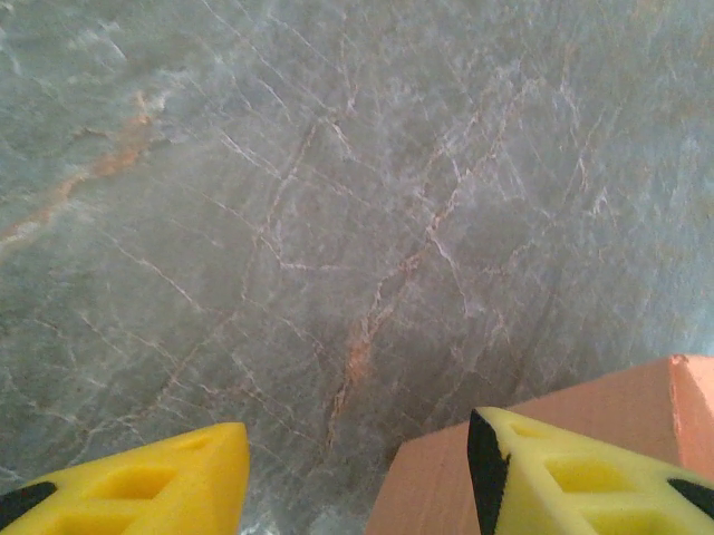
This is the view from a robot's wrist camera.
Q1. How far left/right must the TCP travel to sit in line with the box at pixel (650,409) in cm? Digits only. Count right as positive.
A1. +6.5

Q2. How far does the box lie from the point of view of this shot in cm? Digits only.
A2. 9.6

